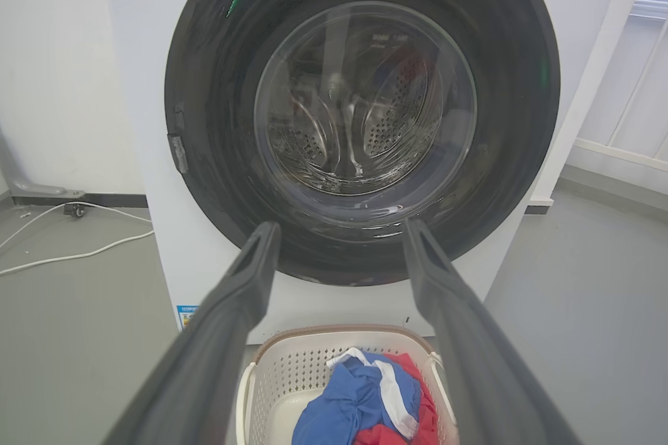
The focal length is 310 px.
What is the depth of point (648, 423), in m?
0.58
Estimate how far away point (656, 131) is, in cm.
145.3
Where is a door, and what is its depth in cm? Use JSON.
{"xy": [218, 83], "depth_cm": 35.4}
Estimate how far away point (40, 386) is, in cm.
52.8
